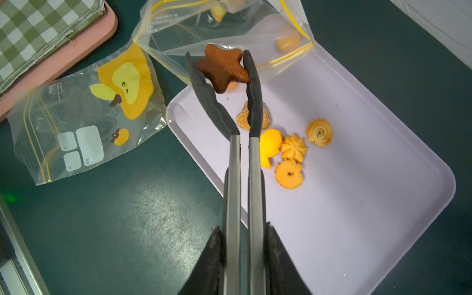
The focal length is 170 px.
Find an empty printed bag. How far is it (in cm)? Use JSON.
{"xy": [84, 115], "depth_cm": 28.5}
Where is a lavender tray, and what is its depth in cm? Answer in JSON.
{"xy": [358, 217], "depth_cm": 24.2}
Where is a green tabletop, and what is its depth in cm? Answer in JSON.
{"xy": [153, 204], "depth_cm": 26.1}
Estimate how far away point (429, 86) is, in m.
0.273
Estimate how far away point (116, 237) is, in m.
0.255
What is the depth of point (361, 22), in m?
0.299
